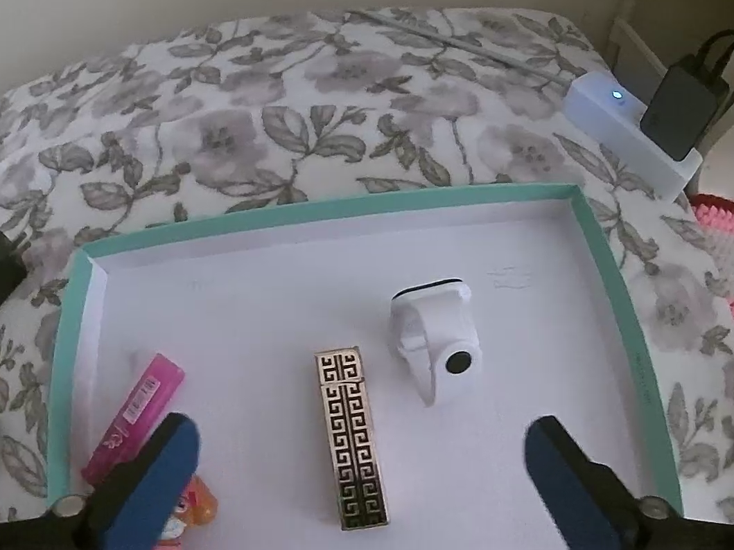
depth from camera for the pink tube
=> Around 18.2 centimeters.
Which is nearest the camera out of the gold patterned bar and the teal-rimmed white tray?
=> It looks like the gold patterned bar is nearer.
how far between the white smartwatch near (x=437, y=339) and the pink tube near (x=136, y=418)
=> The distance is about 14.7 centimeters.
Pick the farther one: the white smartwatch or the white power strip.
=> It would be the white power strip.
